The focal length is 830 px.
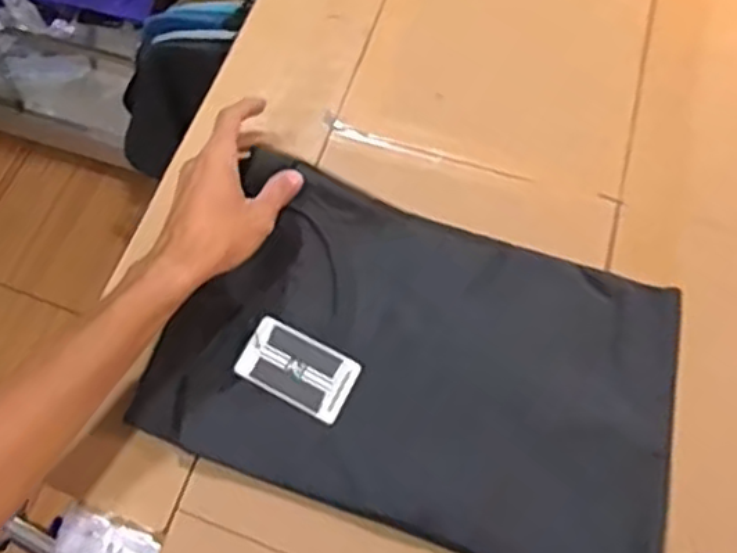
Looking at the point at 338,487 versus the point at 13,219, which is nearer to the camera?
the point at 338,487

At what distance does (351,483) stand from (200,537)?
11.3 centimetres

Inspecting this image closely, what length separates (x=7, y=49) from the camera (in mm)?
1784

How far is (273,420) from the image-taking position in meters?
0.632

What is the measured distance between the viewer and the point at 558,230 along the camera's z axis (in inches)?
28.72

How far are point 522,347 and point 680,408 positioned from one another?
4.68 inches

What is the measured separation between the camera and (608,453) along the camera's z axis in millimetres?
634

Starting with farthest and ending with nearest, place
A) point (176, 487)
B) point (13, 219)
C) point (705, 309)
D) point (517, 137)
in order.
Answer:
point (13, 219) > point (517, 137) > point (705, 309) > point (176, 487)

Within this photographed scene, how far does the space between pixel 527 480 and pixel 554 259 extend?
0.178m

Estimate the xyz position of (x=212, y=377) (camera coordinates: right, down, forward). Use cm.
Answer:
(-12.0, 7.7, 63.8)

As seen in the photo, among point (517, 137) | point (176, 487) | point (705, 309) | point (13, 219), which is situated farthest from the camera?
point (13, 219)

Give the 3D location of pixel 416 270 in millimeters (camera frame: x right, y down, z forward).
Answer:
(37, -6, 694)

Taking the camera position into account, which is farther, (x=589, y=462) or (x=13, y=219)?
(x=13, y=219)

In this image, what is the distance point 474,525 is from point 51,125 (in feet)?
4.866

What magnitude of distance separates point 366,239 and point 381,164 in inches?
3.58

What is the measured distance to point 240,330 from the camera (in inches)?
25.76

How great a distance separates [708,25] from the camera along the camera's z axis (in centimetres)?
83.3

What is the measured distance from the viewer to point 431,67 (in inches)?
31.85

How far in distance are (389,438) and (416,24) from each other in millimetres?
419

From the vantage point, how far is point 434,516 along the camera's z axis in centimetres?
61.8

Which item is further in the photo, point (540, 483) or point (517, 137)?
point (517, 137)

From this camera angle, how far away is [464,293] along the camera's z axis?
692 mm

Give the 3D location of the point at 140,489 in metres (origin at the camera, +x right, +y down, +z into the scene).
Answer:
(-0.166, 0.154, 0.608)
